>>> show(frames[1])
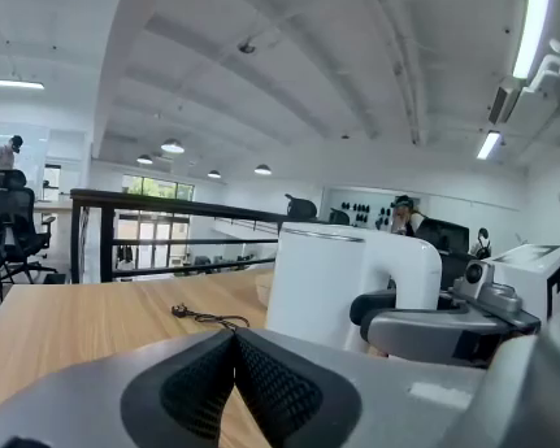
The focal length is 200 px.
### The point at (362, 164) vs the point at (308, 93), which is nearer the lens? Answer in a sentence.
Between the point at (362, 164) and the point at (308, 93), the one that comes first in depth is the point at (308, 93).

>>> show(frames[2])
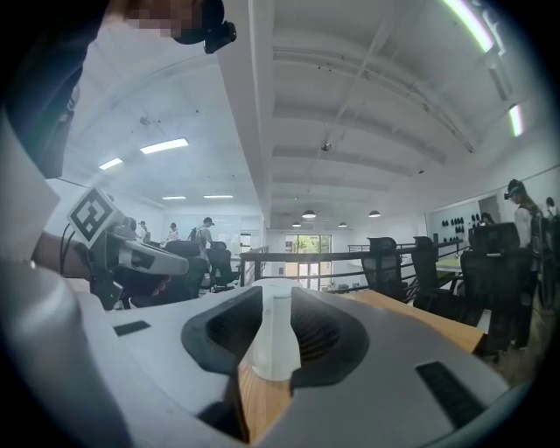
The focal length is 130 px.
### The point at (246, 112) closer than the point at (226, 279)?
Yep

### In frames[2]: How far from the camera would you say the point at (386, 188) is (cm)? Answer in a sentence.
The scene depth at the point at (386, 188) is 462 cm.

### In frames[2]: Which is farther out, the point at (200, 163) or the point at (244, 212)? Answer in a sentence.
Comparing the point at (200, 163) with the point at (244, 212), the object at greater depth is the point at (244, 212).

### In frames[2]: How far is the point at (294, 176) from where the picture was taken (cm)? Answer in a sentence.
Along the camera's viewing axis, the point at (294, 176) is 448 cm out.

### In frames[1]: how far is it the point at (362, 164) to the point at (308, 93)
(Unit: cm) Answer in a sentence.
As the crow flies, the point at (362, 164) to the point at (308, 93) is 253 cm.

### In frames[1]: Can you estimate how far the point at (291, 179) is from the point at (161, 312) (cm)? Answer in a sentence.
The vector from the point at (161, 312) to the point at (291, 179) has a length of 600 cm.

